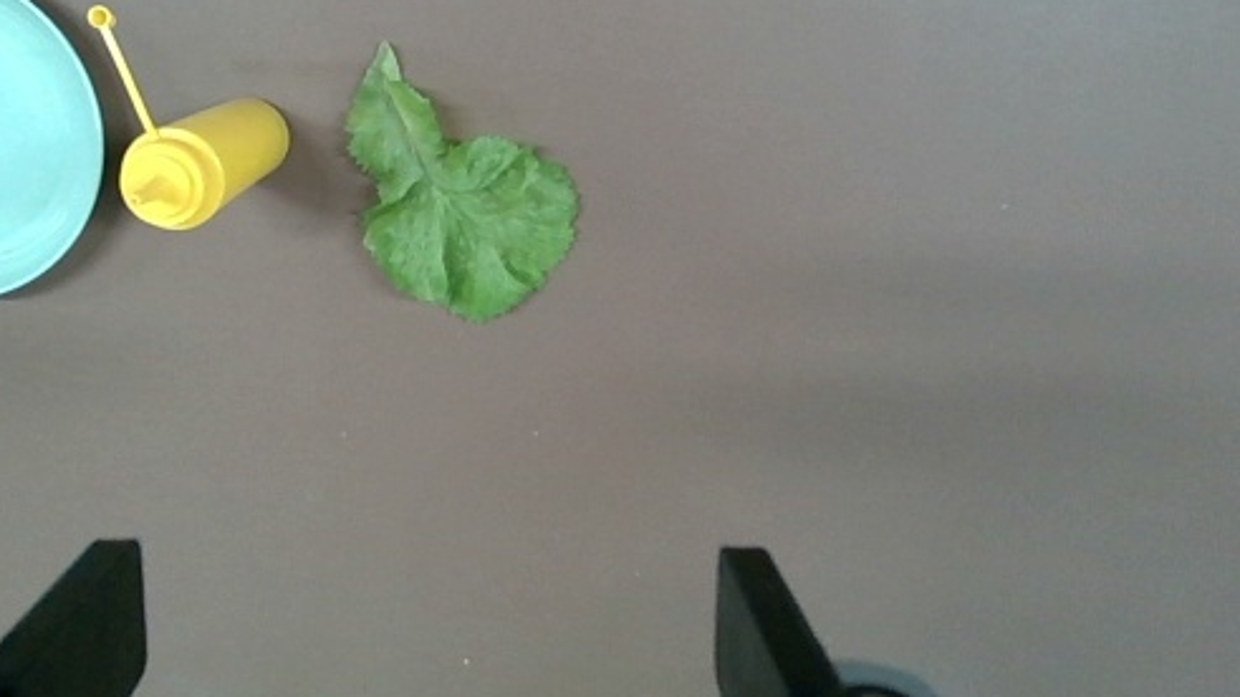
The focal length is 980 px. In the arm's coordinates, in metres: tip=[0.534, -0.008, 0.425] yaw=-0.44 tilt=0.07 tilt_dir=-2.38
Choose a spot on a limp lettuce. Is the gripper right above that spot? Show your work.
Limp lettuce: pixel (463, 203)
Going straight down, the gripper lands at: (495, 191)
Gap right in the image ≈ -0.019 m
Gap up in the image ≈ -0.007 m
Image right, in the arm's axes = (cos(yaw), sin(yaw)) = (cos(-0.44), sin(-0.44)) = (0.905, -0.426)
Image up, in the arm's axes = (-sin(yaw), cos(yaw)) = (0.426, 0.905)
Move = gap right * image right + gap up * image up = -0.019 * (0.905, -0.426) + (-0.007) * (0.426, 0.905) = (-0.020, 0.002) m
New position = tip + move = (0.534, -0.008) + (-0.020, 0.002) = (0.514, -0.006) m
Length of the move = sqrt((-0.020)^2 + 0.002^2) = 0.02010 m
Lined up (within 0.02 m)? 0.02010 >= 0.02, so no
